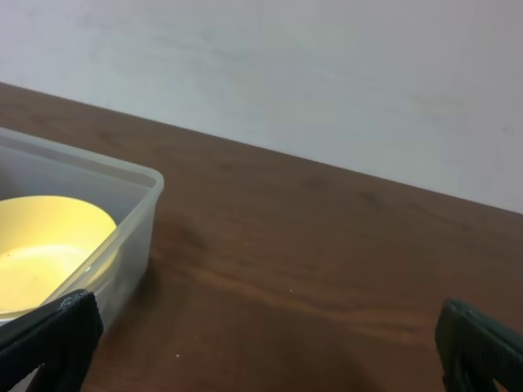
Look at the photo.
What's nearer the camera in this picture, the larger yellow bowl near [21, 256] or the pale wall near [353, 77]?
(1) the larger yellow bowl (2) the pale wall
1
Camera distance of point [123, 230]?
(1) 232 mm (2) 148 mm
1
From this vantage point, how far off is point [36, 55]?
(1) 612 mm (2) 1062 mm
1
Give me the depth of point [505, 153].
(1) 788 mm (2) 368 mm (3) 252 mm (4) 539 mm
4
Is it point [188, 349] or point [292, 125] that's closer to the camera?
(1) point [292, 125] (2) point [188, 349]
2
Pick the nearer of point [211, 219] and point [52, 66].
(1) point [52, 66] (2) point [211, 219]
2
